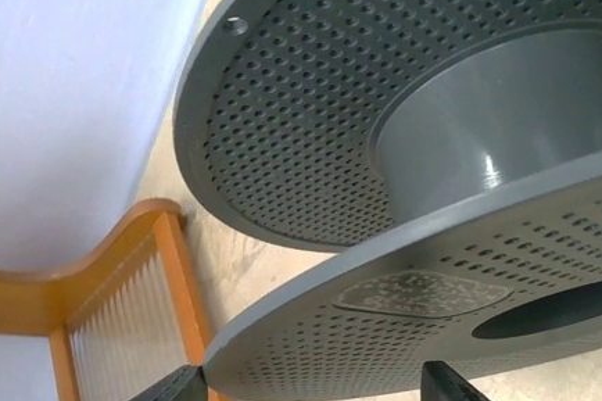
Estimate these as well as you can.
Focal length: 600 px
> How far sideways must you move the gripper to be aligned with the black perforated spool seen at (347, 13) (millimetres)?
8 millimetres to the right.
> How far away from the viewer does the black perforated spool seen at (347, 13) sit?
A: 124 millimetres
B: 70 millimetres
A
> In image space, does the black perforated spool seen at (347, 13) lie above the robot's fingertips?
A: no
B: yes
B
